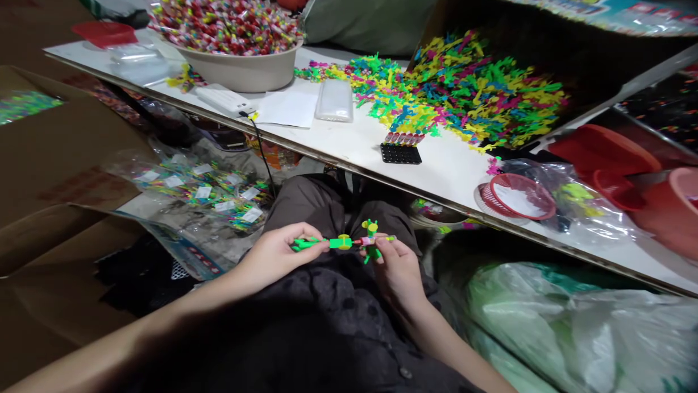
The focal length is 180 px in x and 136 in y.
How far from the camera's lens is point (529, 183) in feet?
1.38

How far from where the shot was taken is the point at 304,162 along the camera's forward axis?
1.06 metres

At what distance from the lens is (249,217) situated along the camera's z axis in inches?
28.64

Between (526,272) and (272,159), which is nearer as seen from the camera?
(526,272)

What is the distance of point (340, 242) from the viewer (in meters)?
0.23

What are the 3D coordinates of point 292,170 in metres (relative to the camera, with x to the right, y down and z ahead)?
(-0.342, -0.207, 1.051)

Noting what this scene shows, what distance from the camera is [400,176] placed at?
41.7 cm

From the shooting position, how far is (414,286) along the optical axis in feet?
0.75

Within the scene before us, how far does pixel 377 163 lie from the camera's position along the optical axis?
0.43 m

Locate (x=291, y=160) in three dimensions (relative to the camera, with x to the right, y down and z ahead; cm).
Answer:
(-32.7, -27.1, 99.6)

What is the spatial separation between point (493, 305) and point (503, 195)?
0.35 metres

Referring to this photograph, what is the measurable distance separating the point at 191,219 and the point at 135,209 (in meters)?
0.26

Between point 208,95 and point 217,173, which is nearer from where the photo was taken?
point 208,95

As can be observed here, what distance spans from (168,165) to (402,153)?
3.391ft

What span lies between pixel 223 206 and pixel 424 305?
807mm

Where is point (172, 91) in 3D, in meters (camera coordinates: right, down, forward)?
(-0.468, -0.368, 0.443)

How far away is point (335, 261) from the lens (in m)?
0.38

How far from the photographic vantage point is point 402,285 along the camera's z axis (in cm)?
22.1

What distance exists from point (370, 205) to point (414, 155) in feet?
0.66

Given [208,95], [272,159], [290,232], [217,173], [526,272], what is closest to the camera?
[290,232]

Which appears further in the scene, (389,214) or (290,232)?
(389,214)

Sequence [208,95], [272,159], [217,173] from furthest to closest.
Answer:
[272,159] > [217,173] > [208,95]

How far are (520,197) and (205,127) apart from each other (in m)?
1.27
